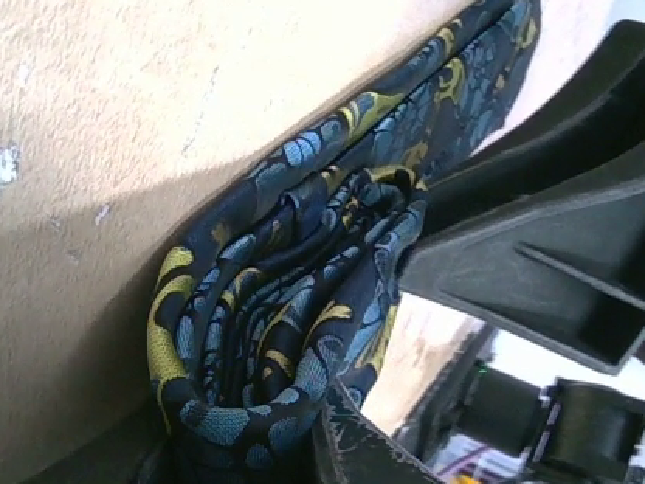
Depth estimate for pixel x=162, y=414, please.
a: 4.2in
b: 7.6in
a: 4.2in
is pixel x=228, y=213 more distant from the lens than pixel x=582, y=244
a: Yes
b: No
b: No
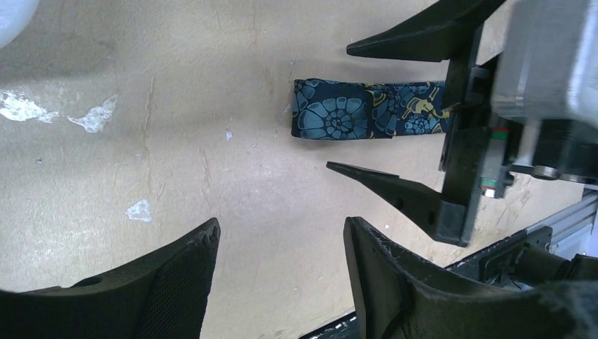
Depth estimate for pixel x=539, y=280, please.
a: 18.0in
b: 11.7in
a: 18.0in
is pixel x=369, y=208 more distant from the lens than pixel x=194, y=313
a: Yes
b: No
a: Yes
